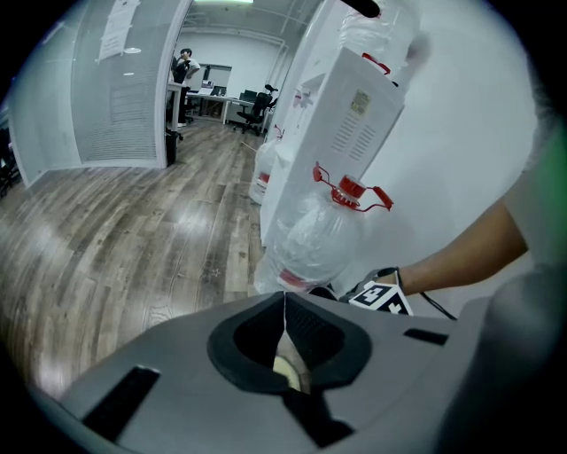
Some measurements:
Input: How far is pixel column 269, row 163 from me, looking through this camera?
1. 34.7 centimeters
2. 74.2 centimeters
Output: 2. 74.2 centimeters
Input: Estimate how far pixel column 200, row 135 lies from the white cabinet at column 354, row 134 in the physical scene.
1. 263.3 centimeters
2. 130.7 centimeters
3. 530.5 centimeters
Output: 1. 263.3 centimeters
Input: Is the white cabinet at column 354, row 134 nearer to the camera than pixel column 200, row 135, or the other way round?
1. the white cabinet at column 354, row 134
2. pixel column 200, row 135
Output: 1. the white cabinet at column 354, row 134
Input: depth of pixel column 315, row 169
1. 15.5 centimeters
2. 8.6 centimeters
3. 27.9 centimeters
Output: 3. 27.9 centimeters
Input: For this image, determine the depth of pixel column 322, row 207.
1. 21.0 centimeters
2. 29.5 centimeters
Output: 2. 29.5 centimeters
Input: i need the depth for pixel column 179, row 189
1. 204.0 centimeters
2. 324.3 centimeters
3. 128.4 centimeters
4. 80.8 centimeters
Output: 4. 80.8 centimeters
